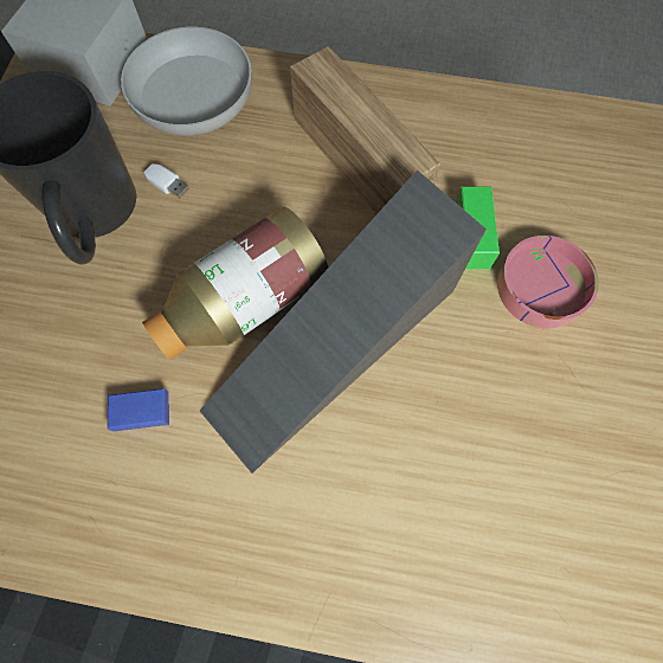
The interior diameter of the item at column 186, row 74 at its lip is 0.101 metres.
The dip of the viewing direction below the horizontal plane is 70 deg.
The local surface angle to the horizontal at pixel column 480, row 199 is 0 deg.
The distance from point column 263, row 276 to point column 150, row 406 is 0.112 metres.
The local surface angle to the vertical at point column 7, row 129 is 3 deg.
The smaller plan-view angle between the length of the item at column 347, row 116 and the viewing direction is 36 deg.
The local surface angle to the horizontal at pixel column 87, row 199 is 86 deg.
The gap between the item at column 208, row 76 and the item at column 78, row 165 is 0.037 metres.
